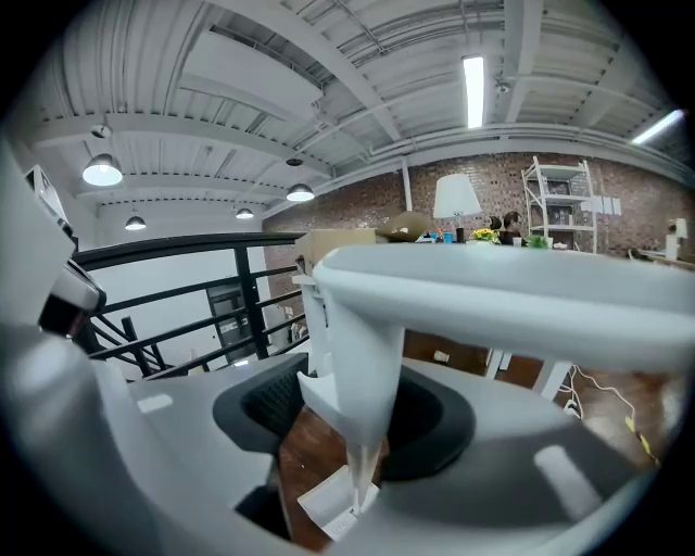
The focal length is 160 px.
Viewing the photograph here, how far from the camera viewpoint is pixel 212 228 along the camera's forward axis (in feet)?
14.814

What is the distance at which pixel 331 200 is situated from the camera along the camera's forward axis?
4034 millimetres

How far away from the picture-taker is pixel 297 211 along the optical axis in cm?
485.4

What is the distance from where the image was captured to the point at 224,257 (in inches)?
193.55

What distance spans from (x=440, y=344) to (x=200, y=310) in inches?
252.15

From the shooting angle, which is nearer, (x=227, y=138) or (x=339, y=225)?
(x=227, y=138)

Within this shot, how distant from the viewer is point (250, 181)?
12.624 feet

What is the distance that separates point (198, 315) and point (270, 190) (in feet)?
15.425

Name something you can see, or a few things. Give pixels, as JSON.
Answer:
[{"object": "handle", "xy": [490, 300]}]

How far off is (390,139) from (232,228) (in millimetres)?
5561

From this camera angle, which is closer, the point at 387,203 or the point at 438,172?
the point at 438,172

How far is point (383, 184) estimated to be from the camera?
10.456 feet

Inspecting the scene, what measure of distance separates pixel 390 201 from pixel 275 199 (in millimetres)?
4389

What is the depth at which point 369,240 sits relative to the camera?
531 mm

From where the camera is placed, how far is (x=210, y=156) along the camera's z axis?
2.299 meters

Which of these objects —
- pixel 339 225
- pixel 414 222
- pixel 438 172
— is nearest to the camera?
pixel 414 222

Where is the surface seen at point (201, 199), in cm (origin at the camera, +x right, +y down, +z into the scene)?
(-456.6, -242.8, 403.5)

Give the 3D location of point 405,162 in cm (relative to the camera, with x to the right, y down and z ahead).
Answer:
(121.8, -217.6, 270.4)
